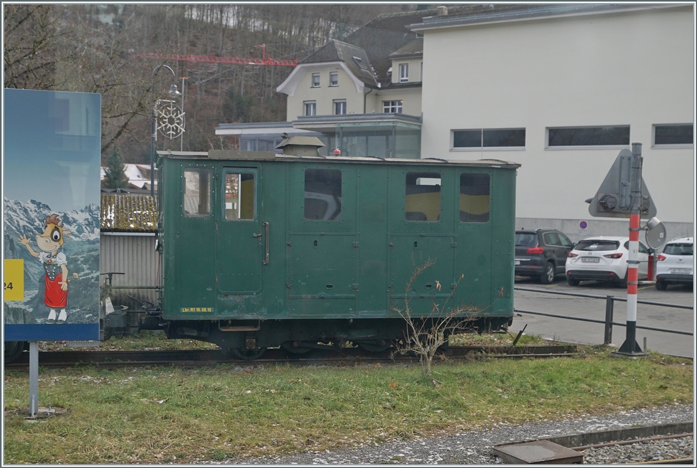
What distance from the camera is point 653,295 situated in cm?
1892

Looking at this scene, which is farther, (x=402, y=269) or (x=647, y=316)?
(x=647, y=316)

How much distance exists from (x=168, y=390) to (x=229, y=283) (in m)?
1.96

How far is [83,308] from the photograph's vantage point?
265 inches

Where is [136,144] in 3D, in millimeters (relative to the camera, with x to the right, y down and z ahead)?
(-15342, -6503, 48031)

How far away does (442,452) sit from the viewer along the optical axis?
6.18 m

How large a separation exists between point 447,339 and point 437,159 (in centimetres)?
272

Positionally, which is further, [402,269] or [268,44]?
[268,44]

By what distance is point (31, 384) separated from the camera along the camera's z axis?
6.56m

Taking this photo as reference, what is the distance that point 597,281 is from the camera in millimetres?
22438

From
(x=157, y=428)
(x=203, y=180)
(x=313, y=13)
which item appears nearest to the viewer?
(x=157, y=428)

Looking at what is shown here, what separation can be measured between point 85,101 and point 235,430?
3590mm

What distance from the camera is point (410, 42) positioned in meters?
50.4

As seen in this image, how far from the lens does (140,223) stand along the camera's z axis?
39.7 ft

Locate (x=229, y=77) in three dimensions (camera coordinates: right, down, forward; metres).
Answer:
(-12.32, -16.16, 68.44)

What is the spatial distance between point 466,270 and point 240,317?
3.45 m

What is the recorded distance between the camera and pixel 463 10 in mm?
44406

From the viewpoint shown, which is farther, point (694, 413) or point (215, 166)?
point (215, 166)

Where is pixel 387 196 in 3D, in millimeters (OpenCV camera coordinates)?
(569, -552, 9758)

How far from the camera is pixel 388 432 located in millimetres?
6613

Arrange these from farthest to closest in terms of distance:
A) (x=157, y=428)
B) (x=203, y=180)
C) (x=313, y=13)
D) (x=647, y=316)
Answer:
(x=313, y=13), (x=647, y=316), (x=203, y=180), (x=157, y=428)

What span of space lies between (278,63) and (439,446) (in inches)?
2432

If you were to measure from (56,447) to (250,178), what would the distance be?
4608 millimetres
